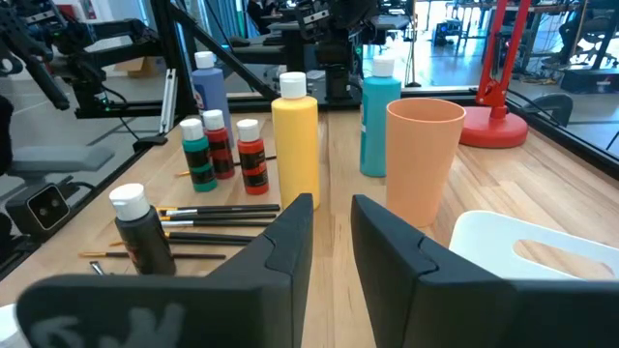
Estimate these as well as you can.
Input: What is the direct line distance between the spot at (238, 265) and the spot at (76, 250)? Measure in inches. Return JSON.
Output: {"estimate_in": 15.0}
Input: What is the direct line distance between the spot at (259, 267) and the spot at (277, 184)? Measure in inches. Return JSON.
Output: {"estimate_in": 15.6}
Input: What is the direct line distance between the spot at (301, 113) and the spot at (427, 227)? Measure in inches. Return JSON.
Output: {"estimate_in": 7.6}
